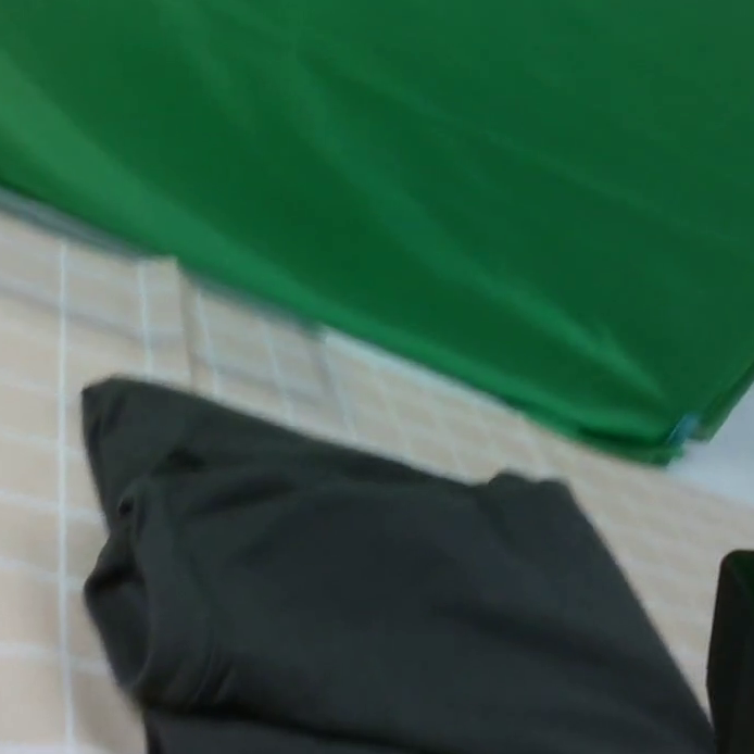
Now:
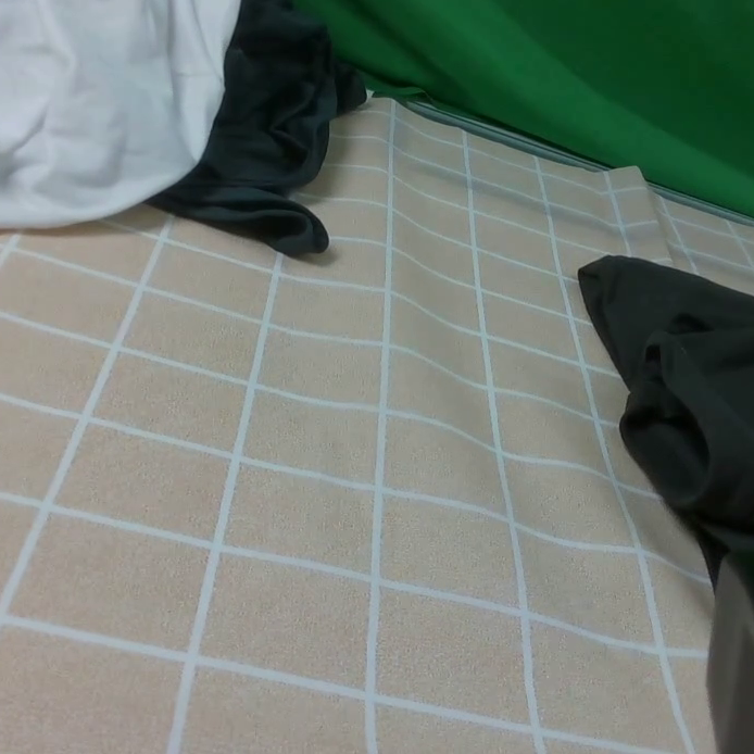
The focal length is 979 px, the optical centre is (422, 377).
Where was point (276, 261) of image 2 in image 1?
out of view
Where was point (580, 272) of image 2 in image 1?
[84, 391]
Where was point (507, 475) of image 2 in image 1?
out of view
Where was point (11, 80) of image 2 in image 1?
out of view
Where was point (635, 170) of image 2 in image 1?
[172, 261]
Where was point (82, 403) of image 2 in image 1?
out of view
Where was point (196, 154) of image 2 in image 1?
out of view
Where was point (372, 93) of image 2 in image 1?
out of view
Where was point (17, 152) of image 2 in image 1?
out of view
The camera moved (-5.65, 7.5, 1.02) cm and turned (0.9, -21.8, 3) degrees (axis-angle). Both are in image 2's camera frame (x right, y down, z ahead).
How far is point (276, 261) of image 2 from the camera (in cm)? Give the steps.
Same point in image 1: out of view, so can't triangulate
Estimated depth ≈ 42.5 cm
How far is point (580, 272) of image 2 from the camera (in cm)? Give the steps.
Same point in image 1: (84, 391)
Lens distortion: small
With the camera's turn undone = (84, 391) rotated by (-0.9, 21.8, -3) degrees = (470, 413)
Disparity in y = 413 - 272 = 141 px
Pixels from centre = 413 - 377 = 36 px
Depth = (focal length * move down - pixels from centre * move ahead) / disparity = (979 * 7.5 - 36 * 1.02) / 141 = (7342.5 - 36.72) / 141 = 7305.78 / 141 = 51.8 cm
